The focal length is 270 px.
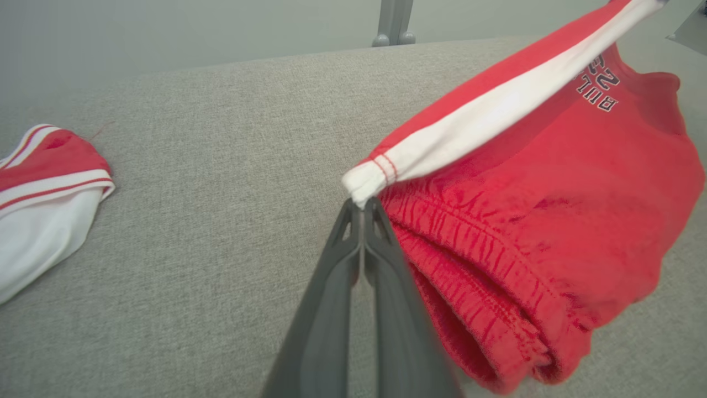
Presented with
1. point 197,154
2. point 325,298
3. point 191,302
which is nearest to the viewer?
point 325,298

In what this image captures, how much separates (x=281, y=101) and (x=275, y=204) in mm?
105

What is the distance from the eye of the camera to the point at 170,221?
153 millimetres

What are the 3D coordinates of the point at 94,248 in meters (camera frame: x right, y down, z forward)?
(-0.141, 0.031, 0.141)

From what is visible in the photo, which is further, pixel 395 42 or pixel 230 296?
pixel 395 42

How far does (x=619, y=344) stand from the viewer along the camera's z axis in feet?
0.427

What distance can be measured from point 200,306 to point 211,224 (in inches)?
1.76

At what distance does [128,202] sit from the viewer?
159 millimetres

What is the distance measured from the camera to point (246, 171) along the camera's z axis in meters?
0.176

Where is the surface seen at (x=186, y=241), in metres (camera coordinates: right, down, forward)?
(-0.091, 0.028, 0.146)

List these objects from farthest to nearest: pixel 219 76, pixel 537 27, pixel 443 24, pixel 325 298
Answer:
pixel 537 27, pixel 443 24, pixel 219 76, pixel 325 298

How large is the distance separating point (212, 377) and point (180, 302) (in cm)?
3.9

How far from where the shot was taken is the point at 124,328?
12.1cm

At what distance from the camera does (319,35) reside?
0.550 metres

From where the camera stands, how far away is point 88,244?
0.467 feet

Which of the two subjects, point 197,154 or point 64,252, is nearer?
point 64,252

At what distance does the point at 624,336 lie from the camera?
132mm

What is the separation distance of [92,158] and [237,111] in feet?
0.323

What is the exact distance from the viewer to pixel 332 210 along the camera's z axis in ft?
0.532

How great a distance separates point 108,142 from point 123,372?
6.20 inches

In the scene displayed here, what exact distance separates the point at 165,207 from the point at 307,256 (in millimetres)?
92

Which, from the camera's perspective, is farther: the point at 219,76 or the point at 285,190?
the point at 219,76

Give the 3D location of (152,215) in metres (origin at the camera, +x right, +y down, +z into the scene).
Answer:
(-0.117, 0.015, 0.154)
